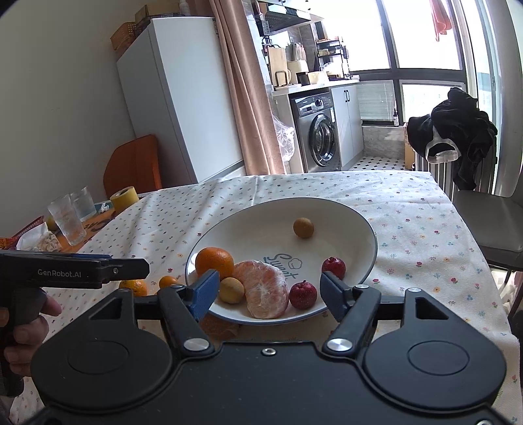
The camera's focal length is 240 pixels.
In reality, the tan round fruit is 27 mm wide.
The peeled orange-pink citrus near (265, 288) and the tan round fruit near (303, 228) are 109 mm apart.
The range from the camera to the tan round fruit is 308 mm.
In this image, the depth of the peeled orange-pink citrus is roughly 226 mm.
